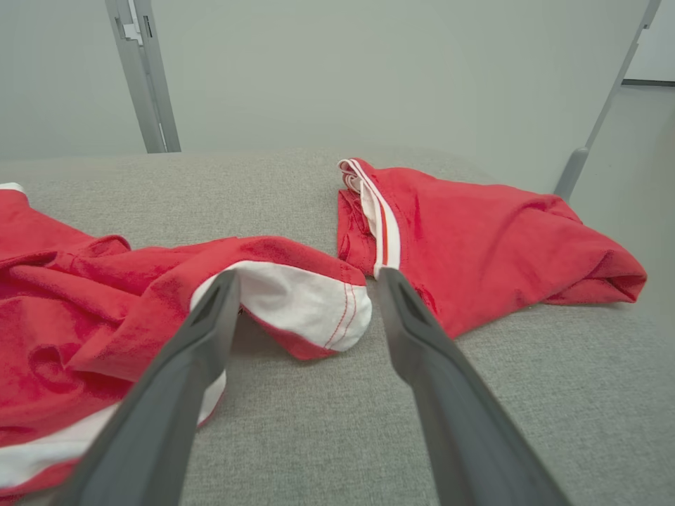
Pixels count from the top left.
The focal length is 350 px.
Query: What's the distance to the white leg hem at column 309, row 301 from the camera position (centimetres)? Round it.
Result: 17cm
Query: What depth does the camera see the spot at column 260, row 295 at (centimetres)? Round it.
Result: 16cm
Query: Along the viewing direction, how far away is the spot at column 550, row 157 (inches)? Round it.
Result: 36in
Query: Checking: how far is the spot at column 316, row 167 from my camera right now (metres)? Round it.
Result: 0.38m
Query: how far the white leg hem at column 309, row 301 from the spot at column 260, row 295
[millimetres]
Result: 26mm
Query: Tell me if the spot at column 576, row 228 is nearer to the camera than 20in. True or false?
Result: true
